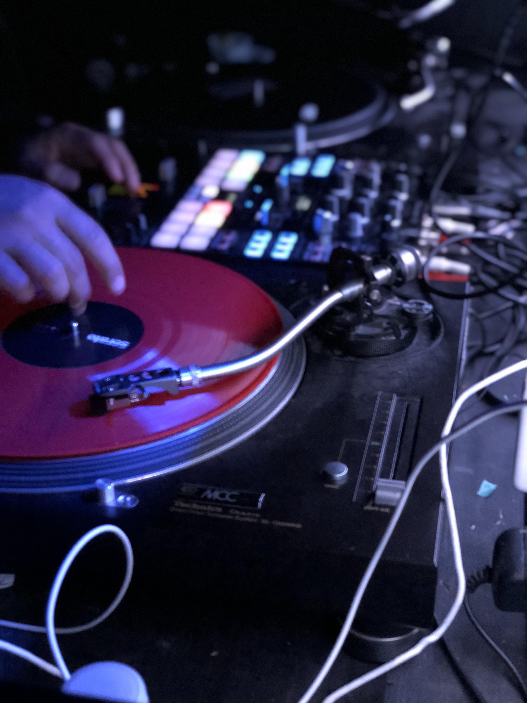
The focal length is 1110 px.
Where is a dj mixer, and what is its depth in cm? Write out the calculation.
Pixel: (277, 207)
Opposite edges: (100, 216), (420, 202)
Apparent size = √((420 - 100)² + (216 - 202)²) = 320 px
Actual size ≈ 35.0 cm
Distance from the camera = focal length · actual size / apparent size = 1110 · 35.0 / 320 = 121.4 cm
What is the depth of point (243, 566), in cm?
81.8
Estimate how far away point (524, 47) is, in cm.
164.8
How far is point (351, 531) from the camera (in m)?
0.813
